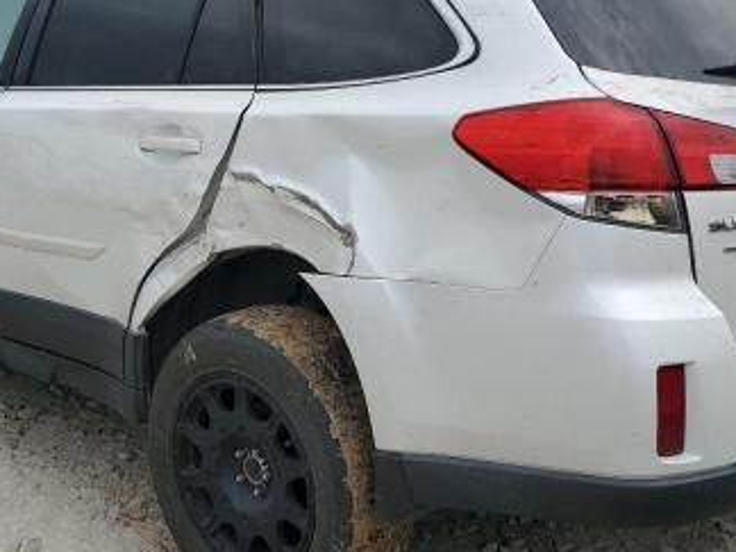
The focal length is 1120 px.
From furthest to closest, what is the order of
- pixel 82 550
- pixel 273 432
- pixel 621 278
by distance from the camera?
pixel 82 550
pixel 273 432
pixel 621 278

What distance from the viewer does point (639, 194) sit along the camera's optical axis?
85.9 inches

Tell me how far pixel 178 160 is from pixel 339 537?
100cm

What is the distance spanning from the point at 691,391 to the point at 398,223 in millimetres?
675

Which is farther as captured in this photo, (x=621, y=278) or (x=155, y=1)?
(x=155, y=1)

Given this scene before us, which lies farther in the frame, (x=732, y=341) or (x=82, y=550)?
(x=82, y=550)

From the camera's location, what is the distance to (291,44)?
271 cm

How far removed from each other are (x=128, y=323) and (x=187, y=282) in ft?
0.90

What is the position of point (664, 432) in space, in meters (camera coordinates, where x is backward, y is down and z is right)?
(-2.16, 0.30, 0.57)

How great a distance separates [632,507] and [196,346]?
1108mm

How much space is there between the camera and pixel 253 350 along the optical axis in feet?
8.49

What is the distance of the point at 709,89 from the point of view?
2.41m

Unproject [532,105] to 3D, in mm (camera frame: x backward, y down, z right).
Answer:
(-2245, -341, 329)

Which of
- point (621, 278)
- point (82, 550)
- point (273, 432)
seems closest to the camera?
point (621, 278)

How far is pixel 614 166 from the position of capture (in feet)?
7.13

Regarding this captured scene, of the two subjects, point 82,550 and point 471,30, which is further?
point 82,550

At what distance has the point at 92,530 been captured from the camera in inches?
127

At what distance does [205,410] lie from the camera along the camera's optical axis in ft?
9.14

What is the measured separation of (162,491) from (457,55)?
4.49 ft

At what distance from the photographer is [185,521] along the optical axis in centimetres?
289

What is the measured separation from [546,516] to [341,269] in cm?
67

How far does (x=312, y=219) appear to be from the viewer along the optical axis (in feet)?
8.20

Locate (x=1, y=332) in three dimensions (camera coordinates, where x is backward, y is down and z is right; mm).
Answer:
(-3463, 175, -1132)
